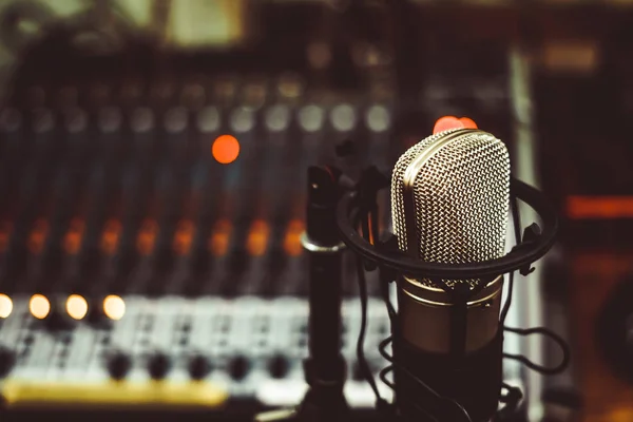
The circular shock mount ring: how long (cm)? Roughly is fine. -> 9 centimetres
teleop here, will the metal mesh head fit between the pads at 3.5 centimetres open? -> No
How much distance separates the camera from the circular shock mount ring (cm)? Roughly is fine. -> 48 centimetres
